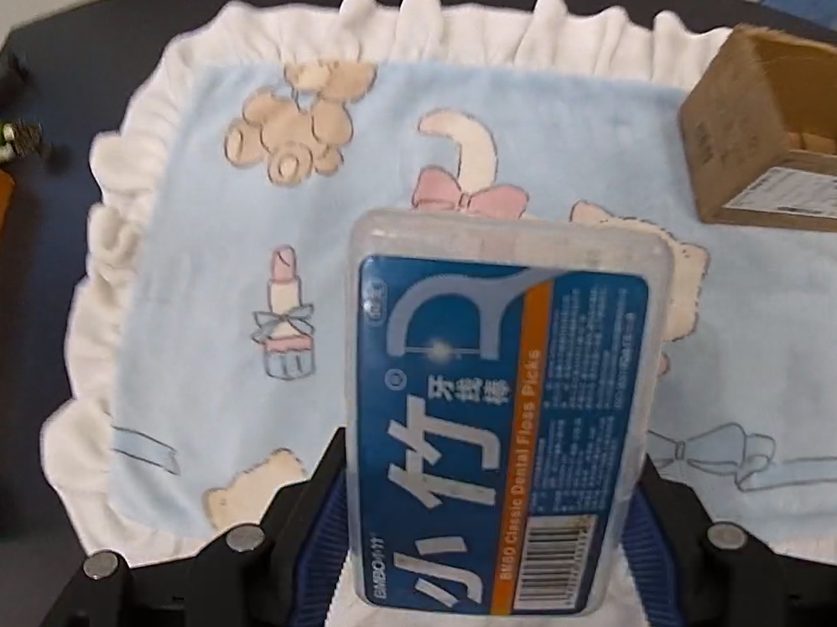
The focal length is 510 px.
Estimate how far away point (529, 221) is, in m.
0.080
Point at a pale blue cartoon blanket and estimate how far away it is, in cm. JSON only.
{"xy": [788, 386], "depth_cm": 36.8}
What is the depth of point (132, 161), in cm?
37.0
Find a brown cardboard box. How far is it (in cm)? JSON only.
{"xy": [798, 133], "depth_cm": 41.6}
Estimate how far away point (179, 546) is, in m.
0.310
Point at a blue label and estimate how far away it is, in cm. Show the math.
Position in the image: (495, 375)
Opposite edges: (357, 428), (622, 450)
Size in pixels = sqrt((622 - 357)^2 + (450 - 428)^2) = 266 px
Real size ≈ 4.6 cm
Distance from the camera = focal length * real size / size in pixels = 510 * 4.6 / 266 = 8.8 cm
